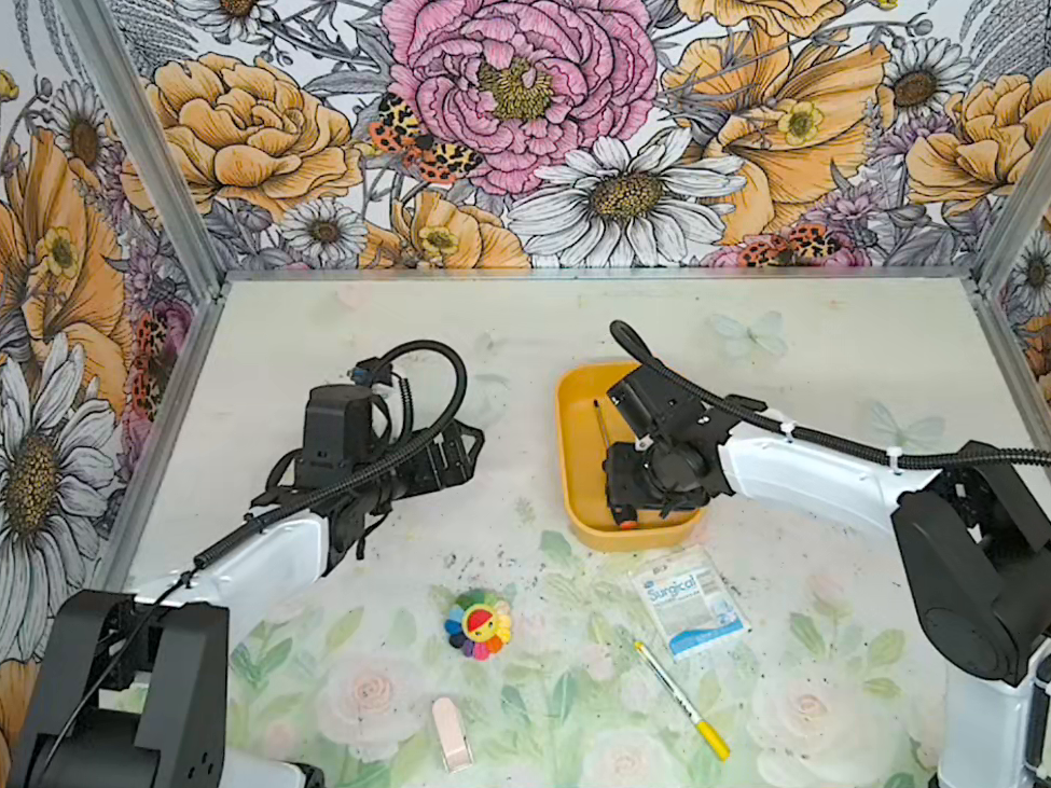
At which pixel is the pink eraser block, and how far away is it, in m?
(445, 717), 0.805 m
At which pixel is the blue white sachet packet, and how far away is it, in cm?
(692, 612), 90.5 cm
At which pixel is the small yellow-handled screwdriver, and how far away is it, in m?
(713, 742), 0.815 m
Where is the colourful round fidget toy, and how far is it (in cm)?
(478, 624), 88.0 cm
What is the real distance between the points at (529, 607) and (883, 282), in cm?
75.0
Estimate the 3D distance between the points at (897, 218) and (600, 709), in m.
0.816
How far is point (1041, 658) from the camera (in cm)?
54.6
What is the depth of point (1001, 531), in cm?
55.8
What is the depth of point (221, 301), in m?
1.223
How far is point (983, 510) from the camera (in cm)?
56.7
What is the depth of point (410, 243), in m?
1.242
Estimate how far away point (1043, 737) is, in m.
0.584
